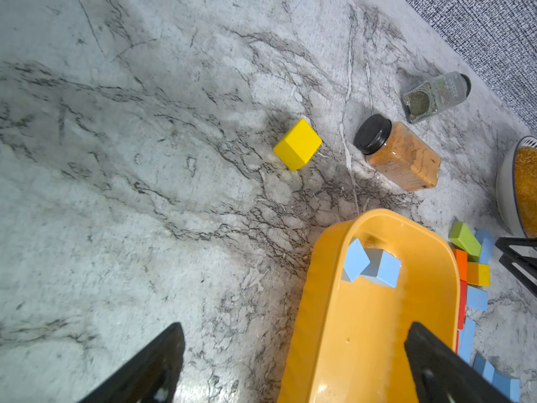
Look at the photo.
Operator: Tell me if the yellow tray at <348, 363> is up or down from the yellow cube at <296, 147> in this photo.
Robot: Down.
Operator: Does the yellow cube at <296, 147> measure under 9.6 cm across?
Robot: Yes.
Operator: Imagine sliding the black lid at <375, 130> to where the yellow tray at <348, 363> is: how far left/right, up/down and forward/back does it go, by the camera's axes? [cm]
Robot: 3 cm to the left, 23 cm down and 0 cm back.
